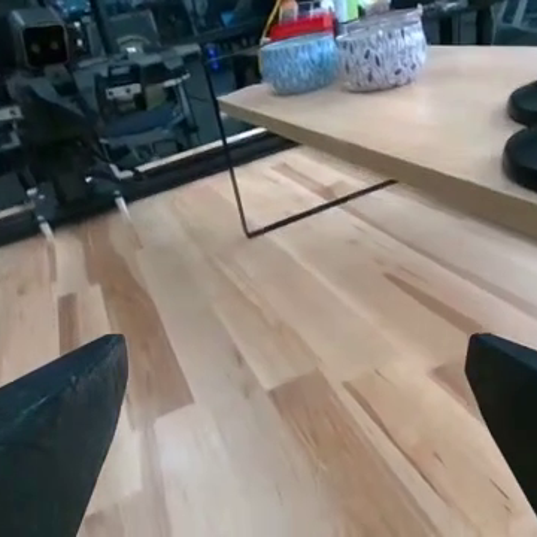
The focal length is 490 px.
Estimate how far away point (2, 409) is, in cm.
6.9
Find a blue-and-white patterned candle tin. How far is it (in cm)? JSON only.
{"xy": [382, 44], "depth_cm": 31.3}
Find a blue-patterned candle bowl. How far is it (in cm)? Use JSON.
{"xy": [300, 58], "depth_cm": 37.1}
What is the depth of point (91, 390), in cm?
8.8
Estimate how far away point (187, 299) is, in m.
0.440
